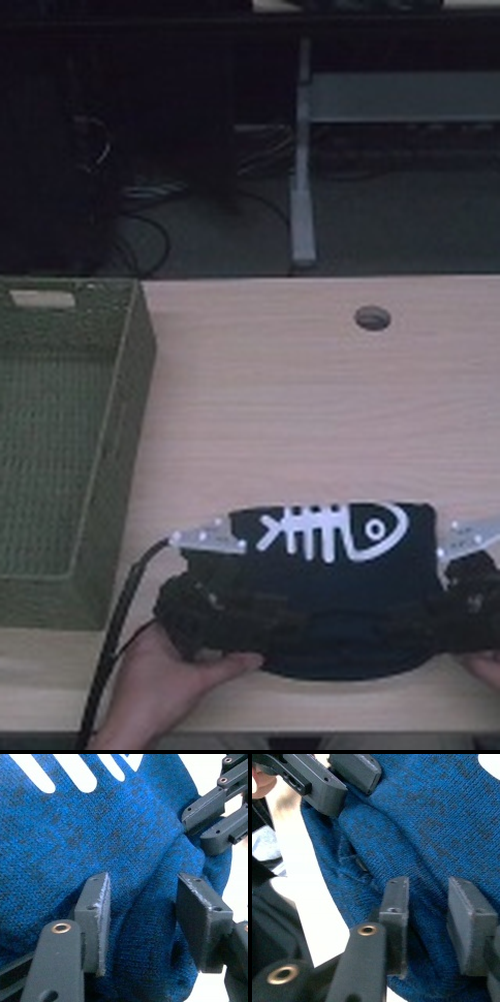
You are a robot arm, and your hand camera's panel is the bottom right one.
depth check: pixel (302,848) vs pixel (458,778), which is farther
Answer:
pixel (302,848)
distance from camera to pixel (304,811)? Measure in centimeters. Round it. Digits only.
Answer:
19
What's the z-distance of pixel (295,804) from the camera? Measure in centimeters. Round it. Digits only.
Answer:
25
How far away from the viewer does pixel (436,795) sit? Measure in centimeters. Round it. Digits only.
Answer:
14
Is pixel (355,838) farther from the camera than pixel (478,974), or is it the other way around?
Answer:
pixel (355,838)
